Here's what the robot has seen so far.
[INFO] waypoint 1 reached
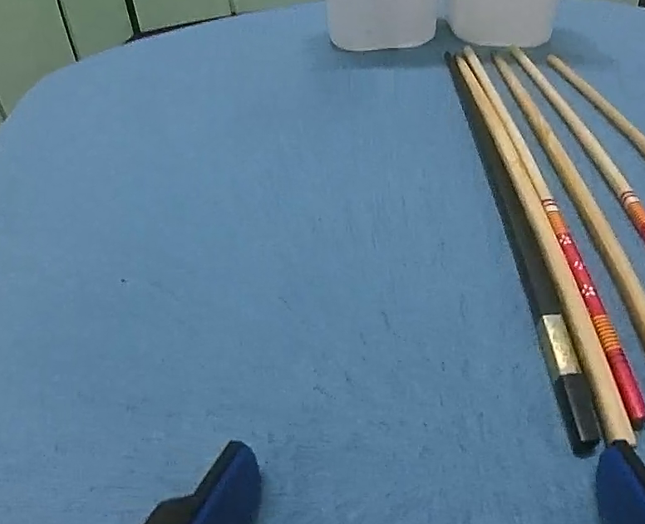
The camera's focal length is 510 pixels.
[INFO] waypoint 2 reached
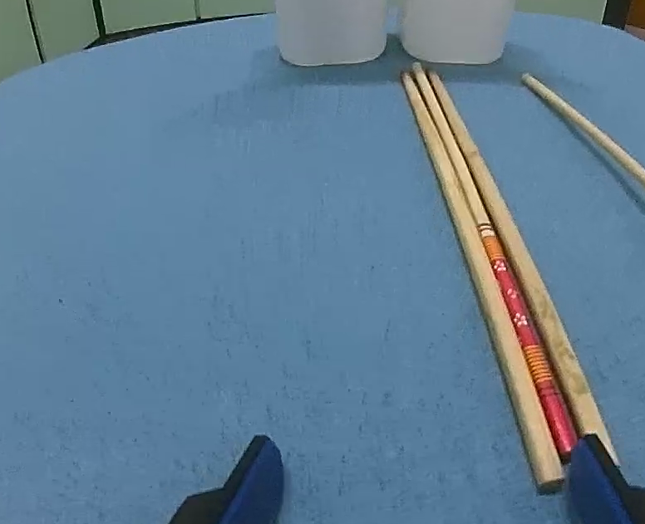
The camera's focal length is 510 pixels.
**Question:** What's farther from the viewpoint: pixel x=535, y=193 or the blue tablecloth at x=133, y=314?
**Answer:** pixel x=535, y=193

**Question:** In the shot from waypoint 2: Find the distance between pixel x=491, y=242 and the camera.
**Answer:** ~16.3 cm

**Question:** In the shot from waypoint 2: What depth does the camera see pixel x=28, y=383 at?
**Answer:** ~14.3 cm

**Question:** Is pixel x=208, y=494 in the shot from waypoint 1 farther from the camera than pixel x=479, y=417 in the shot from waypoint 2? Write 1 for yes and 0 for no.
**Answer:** 0

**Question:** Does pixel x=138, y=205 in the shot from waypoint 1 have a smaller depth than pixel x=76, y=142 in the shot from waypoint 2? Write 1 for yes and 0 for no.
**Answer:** 1

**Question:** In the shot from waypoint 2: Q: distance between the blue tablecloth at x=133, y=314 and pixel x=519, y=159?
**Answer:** ~16.6 cm

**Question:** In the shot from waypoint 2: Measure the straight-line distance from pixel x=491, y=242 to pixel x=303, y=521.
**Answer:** ~10.6 cm

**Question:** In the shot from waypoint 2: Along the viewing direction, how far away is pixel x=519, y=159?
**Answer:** ~20.7 cm

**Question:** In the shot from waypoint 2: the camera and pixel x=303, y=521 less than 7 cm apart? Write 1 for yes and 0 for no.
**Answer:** 0

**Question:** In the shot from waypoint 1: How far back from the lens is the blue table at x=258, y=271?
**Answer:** ~16.8 cm

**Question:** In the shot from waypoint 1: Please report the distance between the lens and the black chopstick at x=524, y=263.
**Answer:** ~15.2 cm

